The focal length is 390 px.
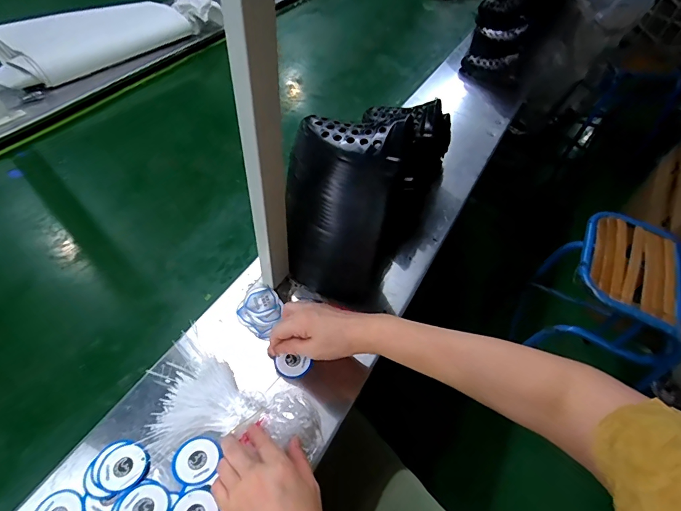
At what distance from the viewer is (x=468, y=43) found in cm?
108.5

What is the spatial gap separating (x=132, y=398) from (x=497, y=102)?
3.269ft

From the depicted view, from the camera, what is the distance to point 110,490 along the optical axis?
400mm

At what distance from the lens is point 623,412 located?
29.3 cm

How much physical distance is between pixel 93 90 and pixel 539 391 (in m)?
0.99

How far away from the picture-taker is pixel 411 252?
62.0 cm

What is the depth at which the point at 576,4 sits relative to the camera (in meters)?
1.31

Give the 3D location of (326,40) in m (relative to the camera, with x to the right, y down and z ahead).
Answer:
(-0.045, -0.662, 1.198)

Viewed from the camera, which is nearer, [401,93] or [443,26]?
[401,93]

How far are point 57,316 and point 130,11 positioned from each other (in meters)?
0.64

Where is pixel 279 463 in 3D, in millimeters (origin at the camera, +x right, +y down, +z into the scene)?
(-58, 196, 366)

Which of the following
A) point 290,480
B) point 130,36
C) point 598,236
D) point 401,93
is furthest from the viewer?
point 401,93

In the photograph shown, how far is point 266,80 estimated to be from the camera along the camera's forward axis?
33.5 cm

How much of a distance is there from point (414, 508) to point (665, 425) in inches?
15.44

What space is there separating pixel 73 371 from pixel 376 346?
40.7cm

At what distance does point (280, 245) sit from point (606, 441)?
39.0 centimetres

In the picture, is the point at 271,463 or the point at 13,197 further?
the point at 13,197

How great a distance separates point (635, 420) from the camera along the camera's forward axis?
0.28 meters

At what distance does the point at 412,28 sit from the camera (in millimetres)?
1196

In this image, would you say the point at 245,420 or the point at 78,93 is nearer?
the point at 245,420

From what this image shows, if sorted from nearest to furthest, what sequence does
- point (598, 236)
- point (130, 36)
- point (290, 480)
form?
1. point (290, 480)
2. point (130, 36)
3. point (598, 236)

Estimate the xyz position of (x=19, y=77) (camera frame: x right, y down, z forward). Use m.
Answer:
(-0.624, -0.345, 0.755)

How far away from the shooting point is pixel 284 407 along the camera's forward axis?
445 millimetres
